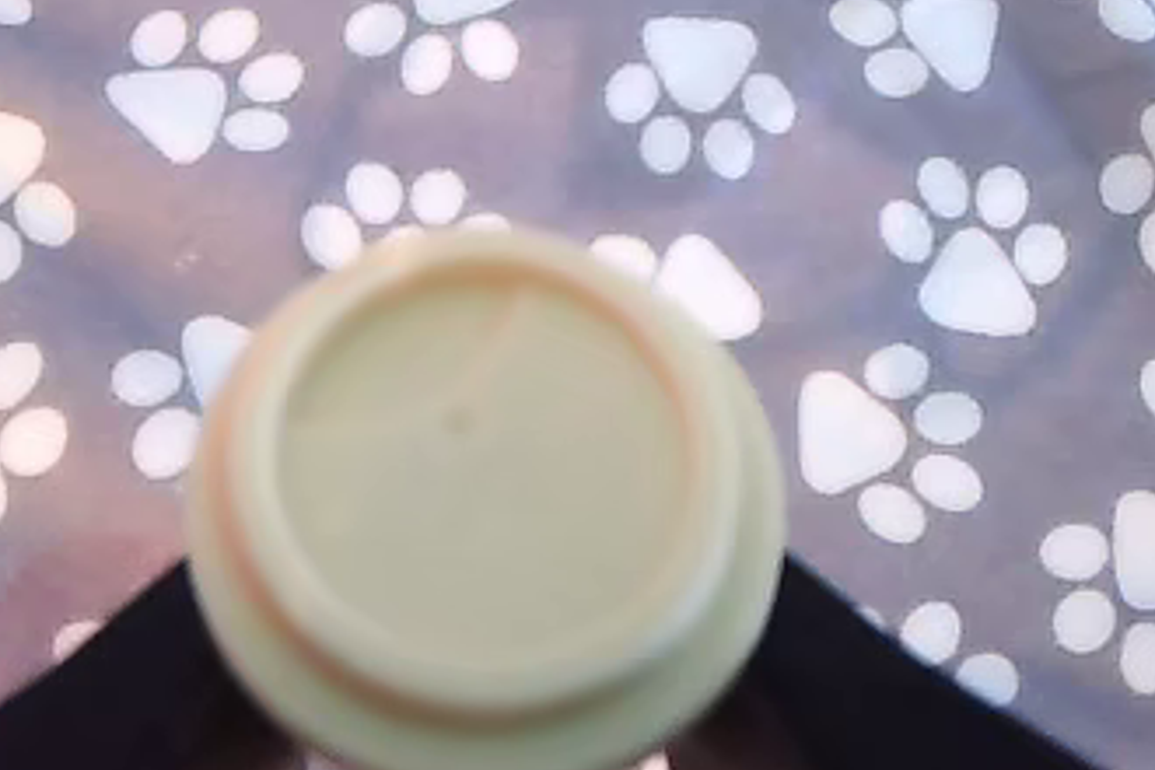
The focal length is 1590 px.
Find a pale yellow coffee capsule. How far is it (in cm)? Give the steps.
Position in the image: (488, 505)
Opposite edges: (244, 360), (727, 682)
Size in the image = sqrt((727 - 244)^2 + (682 - 360)^2) = 580 px
True size ≈ 3.1 cm
Distance from the camera = focal length * true size / size in the image = 1590 * 3.1 / 580 = 8.5 cm
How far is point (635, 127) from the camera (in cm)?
27.9
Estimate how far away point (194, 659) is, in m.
0.098
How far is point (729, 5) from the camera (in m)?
0.289
